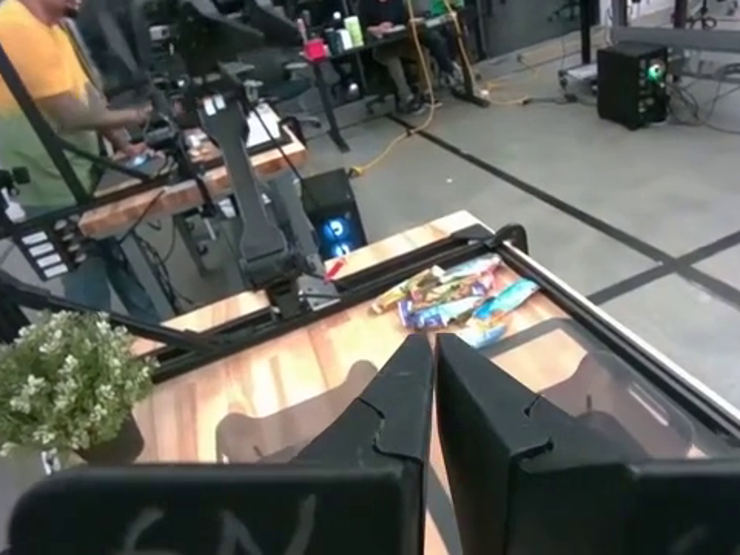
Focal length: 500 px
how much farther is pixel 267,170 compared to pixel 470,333 Roughly 103.6 centimeters farther from the camera.
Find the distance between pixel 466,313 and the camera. Pixel 466,313 sits about 73.4 centimeters away.
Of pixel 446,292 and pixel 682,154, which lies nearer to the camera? The nearer one is pixel 446,292.
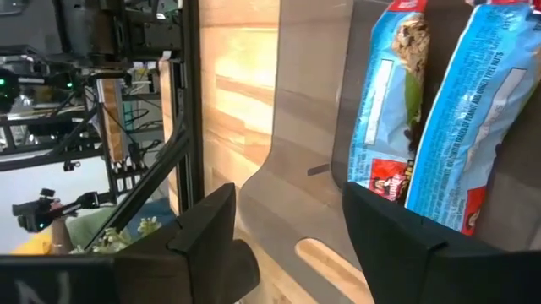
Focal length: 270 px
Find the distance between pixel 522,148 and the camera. Pixel 522,148 sits about 12.0 centimeters away.
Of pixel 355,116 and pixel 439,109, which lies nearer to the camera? The nearer one is pixel 439,109.
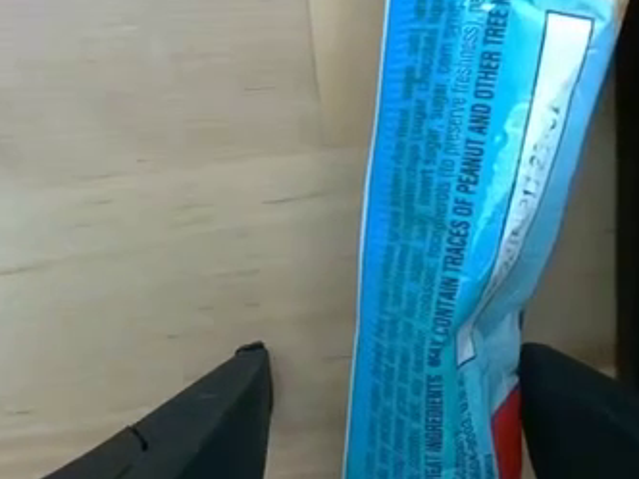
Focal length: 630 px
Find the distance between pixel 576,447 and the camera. Pixel 576,447 sits about 8.4 centimeters away.
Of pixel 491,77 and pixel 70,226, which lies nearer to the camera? The nearer one is pixel 491,77.
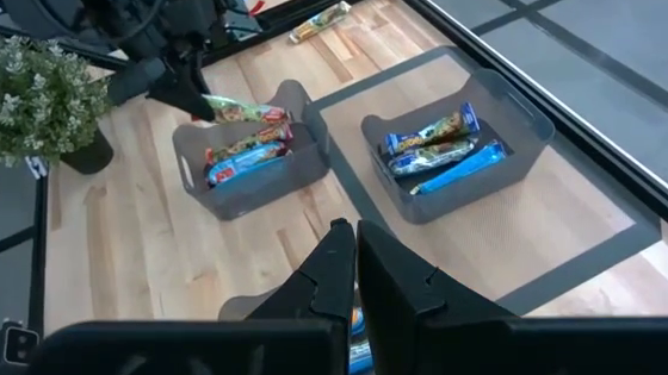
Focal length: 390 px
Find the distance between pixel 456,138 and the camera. Pixel 456,138 sits about 53.3 centimeters away.
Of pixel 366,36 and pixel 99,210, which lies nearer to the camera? The nearer one is pixel 99,210.
